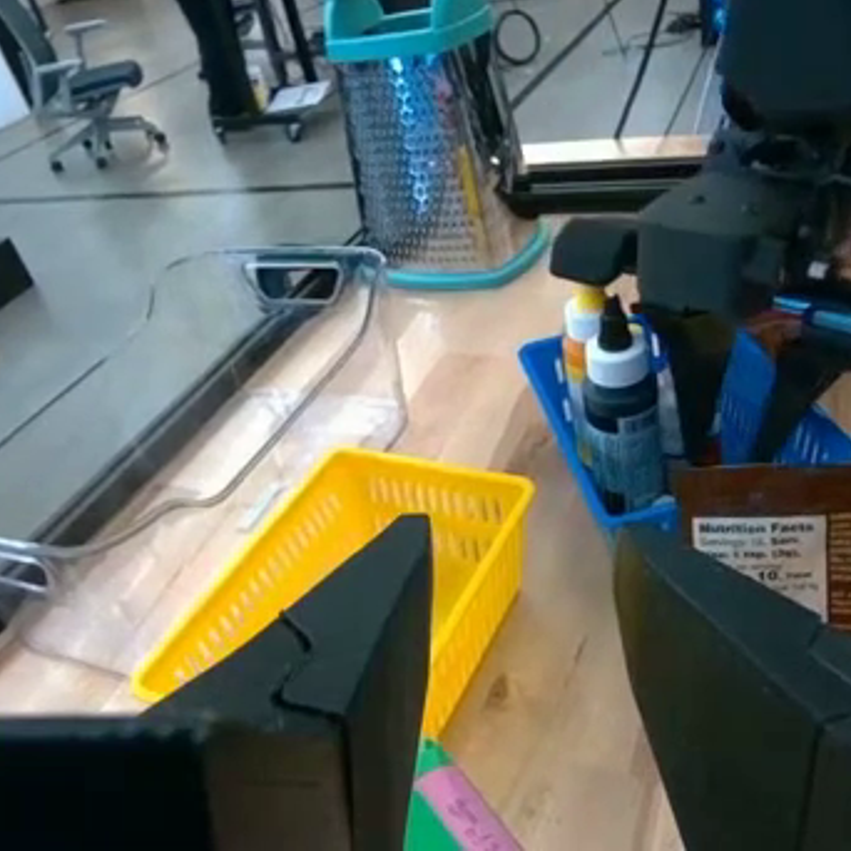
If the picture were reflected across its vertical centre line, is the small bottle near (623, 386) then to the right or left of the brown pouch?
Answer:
Right.
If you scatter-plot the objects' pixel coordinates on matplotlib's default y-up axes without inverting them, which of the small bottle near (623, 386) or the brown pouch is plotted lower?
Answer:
The small bottle.
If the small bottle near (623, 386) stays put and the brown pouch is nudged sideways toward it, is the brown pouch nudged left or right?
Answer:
Left.
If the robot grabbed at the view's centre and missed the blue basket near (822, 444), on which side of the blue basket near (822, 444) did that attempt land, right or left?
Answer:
Left.
